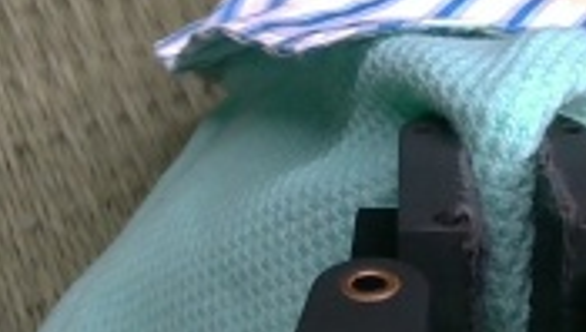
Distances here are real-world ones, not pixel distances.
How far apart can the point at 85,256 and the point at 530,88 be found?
0.163 metres

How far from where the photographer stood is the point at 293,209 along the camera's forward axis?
11.4 cm

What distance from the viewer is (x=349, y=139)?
12.1cm

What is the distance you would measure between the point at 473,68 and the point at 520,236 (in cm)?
2.8

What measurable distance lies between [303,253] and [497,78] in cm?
3.9

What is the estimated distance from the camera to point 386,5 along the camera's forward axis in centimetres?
15.9

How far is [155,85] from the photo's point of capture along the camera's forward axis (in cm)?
25.7

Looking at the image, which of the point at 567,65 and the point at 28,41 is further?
the point at 28,41

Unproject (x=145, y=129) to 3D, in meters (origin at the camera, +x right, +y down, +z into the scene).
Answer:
(-0.046, -0.012, 0.249)

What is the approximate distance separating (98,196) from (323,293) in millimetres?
177

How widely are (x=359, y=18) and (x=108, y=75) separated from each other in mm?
128

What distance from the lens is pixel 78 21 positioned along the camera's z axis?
0.266 meters

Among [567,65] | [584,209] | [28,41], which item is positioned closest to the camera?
[584,209]

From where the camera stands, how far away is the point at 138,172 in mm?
242

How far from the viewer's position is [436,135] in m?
0.100

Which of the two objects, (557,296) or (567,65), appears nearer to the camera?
(557,296)

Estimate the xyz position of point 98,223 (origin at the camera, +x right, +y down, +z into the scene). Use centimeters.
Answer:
(-5.6, 1.7, 23.3)

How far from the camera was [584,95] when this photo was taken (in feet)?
0.356

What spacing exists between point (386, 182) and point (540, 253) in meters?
0.029

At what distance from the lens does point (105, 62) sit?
0.260 metres

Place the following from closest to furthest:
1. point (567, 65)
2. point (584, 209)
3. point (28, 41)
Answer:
point (584, 209)
point (567, 65)
point (28, 41)

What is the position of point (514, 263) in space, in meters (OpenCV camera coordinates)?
(0.029, 0.013, 0.092)
